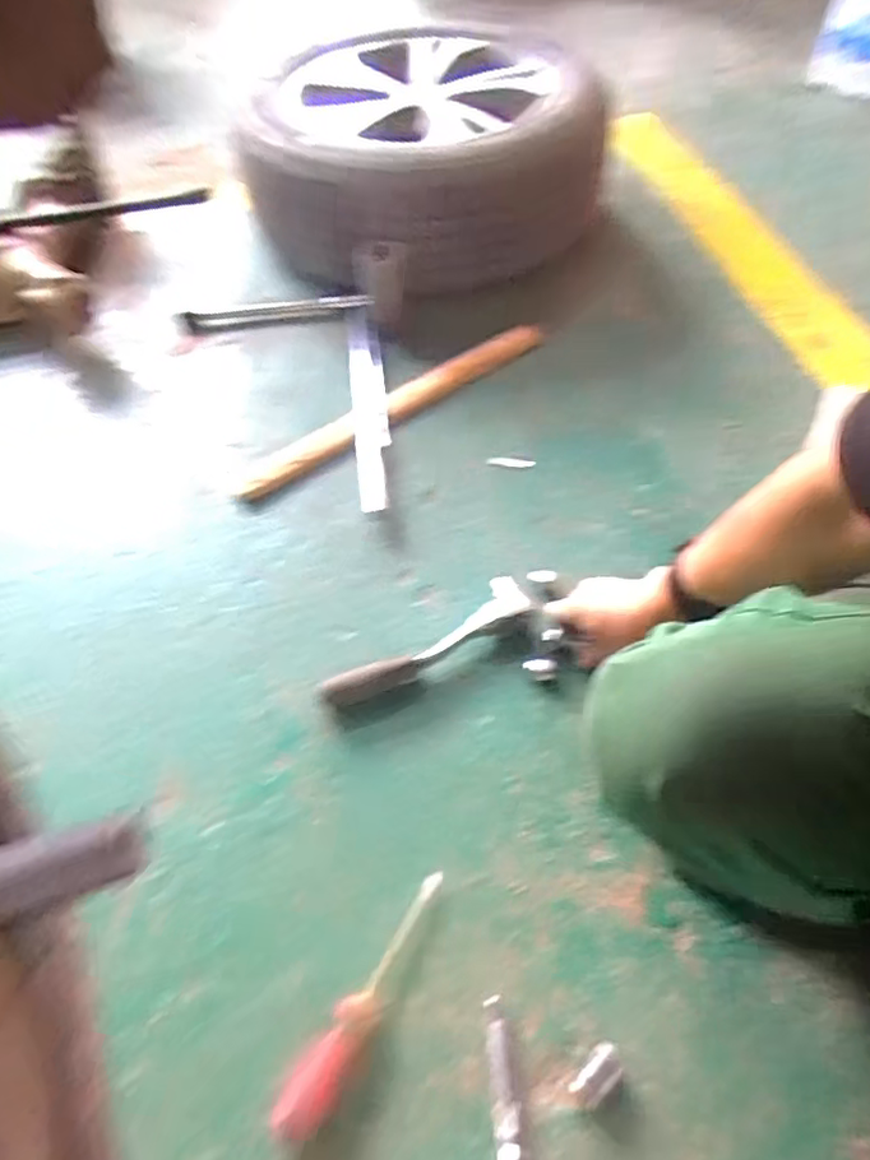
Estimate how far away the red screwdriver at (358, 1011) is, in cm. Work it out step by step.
Opposite edges: (432, 873), (290, 1146)
Physical span across the view ~ 25.0 cm
Span in the image = sqrt((432 - 290)**2 + (1146 - 873)**2) = 308 px
Focal length ~ 730 px
Depth = focal length * physical span / span in the image = 730 * 25.0 / 308 = 59.3 cm
